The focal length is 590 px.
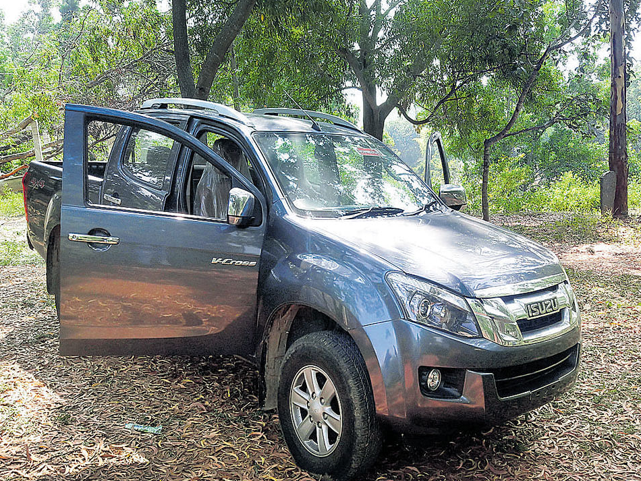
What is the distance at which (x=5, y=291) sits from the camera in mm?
7509

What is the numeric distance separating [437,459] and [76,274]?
2.51 metres

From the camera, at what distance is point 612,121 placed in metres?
14.1

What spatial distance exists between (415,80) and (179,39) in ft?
22.1

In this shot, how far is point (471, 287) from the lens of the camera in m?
2.98

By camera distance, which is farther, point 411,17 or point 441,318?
point 411,17

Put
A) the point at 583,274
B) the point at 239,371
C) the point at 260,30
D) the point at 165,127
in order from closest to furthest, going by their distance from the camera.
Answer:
the point at 165,127
the point at 239,371
the point at 583,274
the point at 260,30

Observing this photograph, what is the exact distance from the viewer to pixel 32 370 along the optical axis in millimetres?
4858

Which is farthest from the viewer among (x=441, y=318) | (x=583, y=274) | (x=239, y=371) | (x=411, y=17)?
(x=411, y=17)

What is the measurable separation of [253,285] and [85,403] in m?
1.66

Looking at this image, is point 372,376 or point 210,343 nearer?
point 372,376

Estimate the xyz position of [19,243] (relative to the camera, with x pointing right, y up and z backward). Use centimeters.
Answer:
(-569, -6, -1120)

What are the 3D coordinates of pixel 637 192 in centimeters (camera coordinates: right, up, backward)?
(1012, 153, -1876)

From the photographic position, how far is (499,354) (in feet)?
9.53

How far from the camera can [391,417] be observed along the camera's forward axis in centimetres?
290

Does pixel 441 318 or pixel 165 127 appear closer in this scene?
pixel 441 318

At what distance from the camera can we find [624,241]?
36.1 feet

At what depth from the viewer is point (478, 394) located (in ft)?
9.47

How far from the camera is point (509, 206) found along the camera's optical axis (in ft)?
61.5

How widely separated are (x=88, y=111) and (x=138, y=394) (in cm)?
206

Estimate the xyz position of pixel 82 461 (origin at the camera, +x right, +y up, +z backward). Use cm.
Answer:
(-140, -130, -349)

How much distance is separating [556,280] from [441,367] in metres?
1.00

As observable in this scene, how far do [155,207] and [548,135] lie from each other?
114ft
